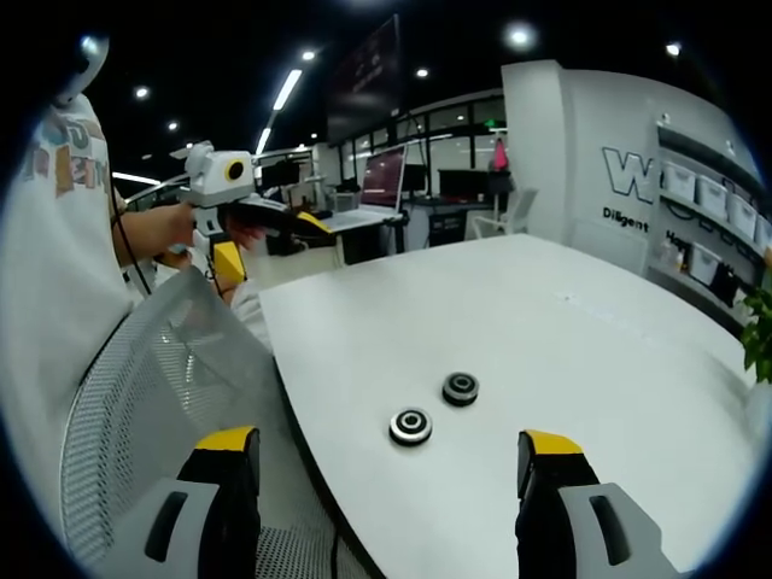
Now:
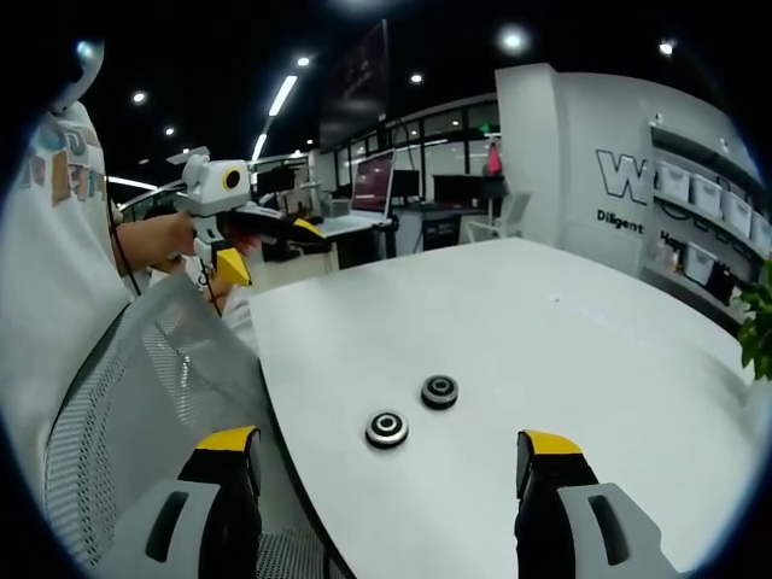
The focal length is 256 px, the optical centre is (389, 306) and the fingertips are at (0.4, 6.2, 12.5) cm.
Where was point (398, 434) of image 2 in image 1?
[422, 432]
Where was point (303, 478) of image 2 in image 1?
[325, 475]
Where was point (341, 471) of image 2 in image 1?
[367, 469]
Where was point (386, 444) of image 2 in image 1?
[411, 442]
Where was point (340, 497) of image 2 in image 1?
[367, 496]
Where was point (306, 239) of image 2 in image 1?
[310, 232]
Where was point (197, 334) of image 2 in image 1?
[206, 328]
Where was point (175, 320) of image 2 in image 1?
[183, 314]
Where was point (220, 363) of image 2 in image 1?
[229, 358]
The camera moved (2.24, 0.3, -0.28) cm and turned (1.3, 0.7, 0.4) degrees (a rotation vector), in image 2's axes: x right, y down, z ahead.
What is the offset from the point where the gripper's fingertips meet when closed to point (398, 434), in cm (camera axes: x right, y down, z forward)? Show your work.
Match in image 1: (422, 432)
Lens distortion: too large to triangulate
Depth by eye ≈ 22.5 cm
Right of the camera ≈ 0.9 cm
Down from the camera ≈ 12.5 cm
Offset = (right, down, depth) - fingertips = (0.9, 12.5, 22.5) - (0.4, 6.2, 12.5) = (0.5, 6.3, 10.0) cm
Between the fingers? no
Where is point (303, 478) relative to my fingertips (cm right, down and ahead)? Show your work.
Match in image 1: (325, 475)
Lens distortion: too large to triangulate
Depth by eye ≈ 19.3 cm
Right of the camera ≈ -8.2 cm
Down from the camera ≈ 16.4 cm
Offset = (right, down, depth) - fingertips = (-8.2, 16.4, 19.3) - (0.4, 6.2, 12.5) = (-8.6, 10.2, 6.8) cm
Between the fingers? no
